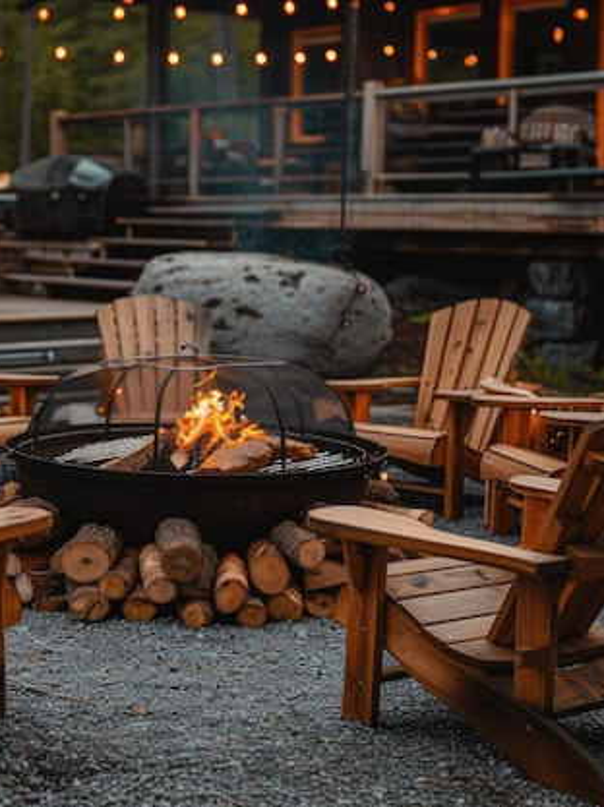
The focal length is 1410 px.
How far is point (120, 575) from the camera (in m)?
4.824
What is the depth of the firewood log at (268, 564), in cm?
478.1
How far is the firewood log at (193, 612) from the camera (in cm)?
473.8
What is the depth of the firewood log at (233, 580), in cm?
472.3
